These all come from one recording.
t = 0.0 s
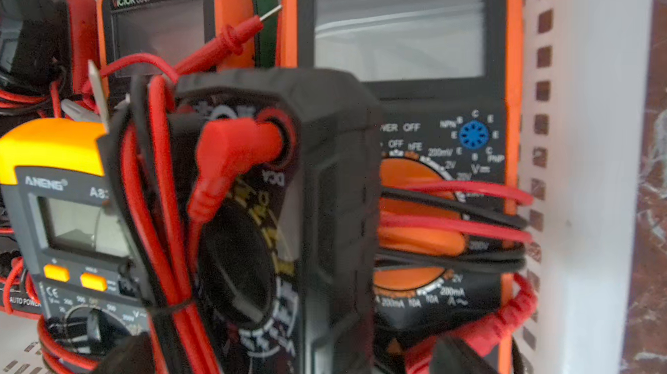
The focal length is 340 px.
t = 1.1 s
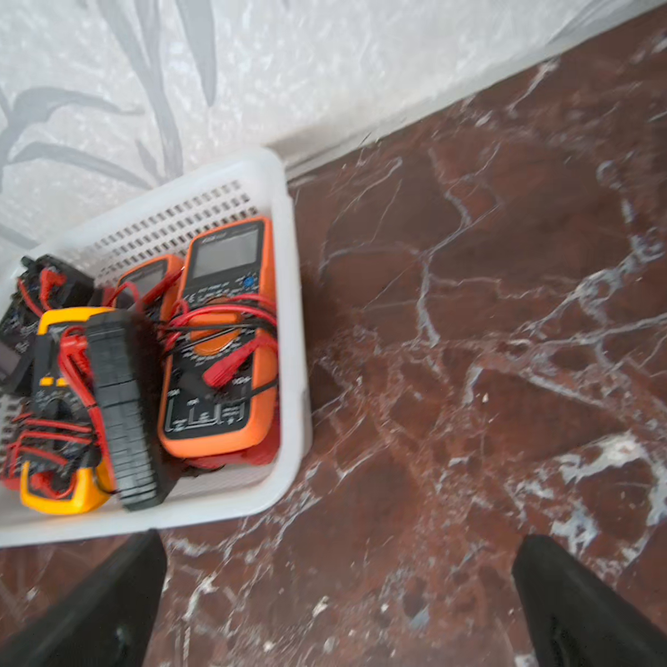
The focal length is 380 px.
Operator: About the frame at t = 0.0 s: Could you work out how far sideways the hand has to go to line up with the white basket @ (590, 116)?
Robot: right 85 mm
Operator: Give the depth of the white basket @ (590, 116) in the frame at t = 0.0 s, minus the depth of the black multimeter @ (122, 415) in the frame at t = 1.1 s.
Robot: -135 mm
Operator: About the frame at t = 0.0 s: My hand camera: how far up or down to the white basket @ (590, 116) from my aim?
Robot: up 55 mm
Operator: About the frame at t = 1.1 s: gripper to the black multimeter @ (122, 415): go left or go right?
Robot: left
